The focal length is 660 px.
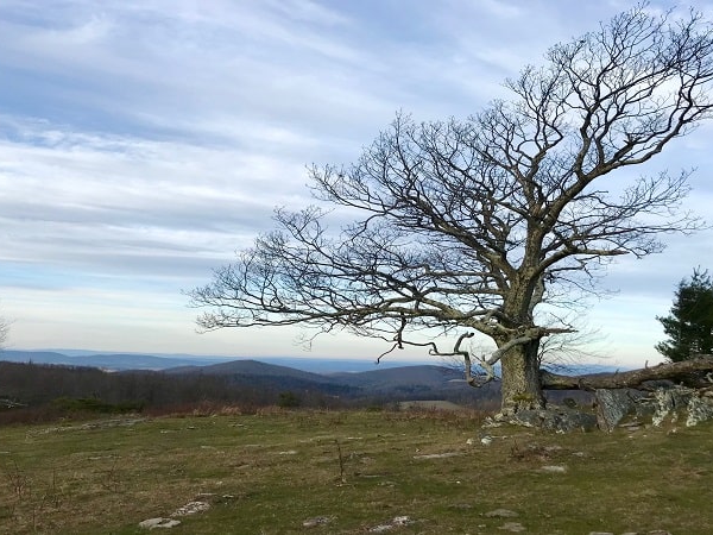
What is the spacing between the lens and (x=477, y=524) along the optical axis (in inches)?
307

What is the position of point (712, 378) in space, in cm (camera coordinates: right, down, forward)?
(930, 290, 1705)

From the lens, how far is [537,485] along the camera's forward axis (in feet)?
32.3

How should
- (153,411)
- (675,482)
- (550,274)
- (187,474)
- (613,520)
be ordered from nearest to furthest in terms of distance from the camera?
(613,520), (675,482), (187,474), (550,274), (153,411)

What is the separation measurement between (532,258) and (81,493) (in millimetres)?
12159

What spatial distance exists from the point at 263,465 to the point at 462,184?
8960mm

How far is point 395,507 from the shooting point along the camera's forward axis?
882cm

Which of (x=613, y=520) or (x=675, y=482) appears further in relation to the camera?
(x=675, y=482)

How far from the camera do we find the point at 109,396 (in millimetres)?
77424

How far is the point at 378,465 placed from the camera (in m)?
11.9

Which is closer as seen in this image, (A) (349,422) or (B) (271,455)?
(B) (271,455)

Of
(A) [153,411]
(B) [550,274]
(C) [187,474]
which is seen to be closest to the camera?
(C) [187,474]

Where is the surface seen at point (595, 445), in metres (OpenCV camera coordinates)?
(4.75, 3.52, 12.97)

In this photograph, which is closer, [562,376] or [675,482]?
[675,482]

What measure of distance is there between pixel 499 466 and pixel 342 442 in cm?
508

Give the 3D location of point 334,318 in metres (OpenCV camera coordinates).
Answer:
(-0.59, 1.37, 17.86)

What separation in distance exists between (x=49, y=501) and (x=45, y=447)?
9.08 metres

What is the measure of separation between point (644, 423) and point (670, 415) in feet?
2.31

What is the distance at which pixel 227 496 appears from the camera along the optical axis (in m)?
9.85

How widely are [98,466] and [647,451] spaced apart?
11010 mm

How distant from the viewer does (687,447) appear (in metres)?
12.3

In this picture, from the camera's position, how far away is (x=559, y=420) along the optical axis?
15.3 m

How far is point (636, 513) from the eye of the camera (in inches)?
323
